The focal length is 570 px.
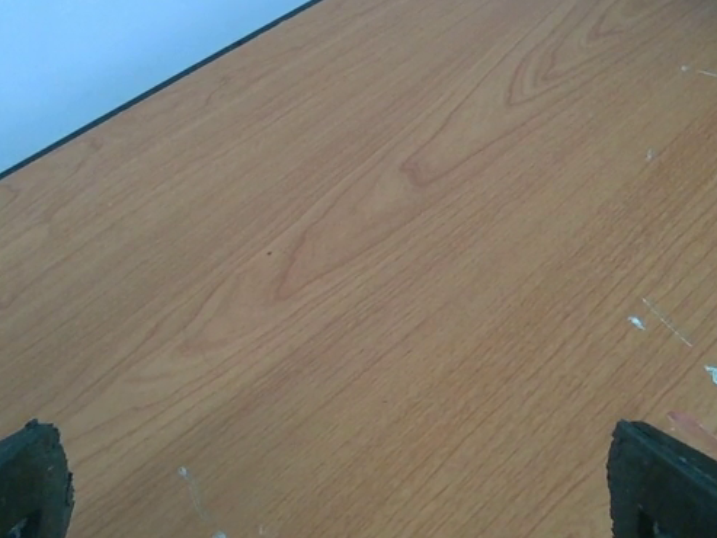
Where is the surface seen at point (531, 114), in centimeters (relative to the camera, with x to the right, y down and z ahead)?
(10.8, -9.7, 36.0)

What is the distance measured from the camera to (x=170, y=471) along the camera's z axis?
0.243 meters

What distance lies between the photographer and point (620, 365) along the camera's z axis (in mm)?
258

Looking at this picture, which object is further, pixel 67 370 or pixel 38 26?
pixel 38 26

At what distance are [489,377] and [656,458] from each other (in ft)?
0.589

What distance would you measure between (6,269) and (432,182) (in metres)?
0.252

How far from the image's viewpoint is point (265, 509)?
9.14 inches

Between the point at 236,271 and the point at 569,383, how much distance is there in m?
0.173

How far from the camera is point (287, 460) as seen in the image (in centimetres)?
24.3

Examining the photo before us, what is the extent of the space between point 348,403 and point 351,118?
19.6 cm

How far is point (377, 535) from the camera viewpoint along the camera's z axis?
0.734 feet

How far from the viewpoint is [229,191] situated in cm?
34.1

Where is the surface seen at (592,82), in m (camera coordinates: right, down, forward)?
(0.152, -0.122, 0.373)

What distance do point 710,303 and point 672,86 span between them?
0.164 metres

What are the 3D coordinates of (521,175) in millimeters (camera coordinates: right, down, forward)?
(93, -54, 330)

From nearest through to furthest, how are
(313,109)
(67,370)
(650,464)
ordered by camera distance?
(650,464)
(67,370)
(313,109)

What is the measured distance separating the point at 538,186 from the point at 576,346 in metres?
0.101

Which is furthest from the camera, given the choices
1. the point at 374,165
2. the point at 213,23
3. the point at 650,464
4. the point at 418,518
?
the point at 213,23

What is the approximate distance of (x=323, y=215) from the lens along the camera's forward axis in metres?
0.324

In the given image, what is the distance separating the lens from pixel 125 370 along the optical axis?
27.4 cm

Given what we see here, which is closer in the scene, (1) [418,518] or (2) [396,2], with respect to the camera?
(1) [418,518]

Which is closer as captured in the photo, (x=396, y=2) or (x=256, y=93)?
(x=256, y=93)

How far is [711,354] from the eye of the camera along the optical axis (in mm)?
259
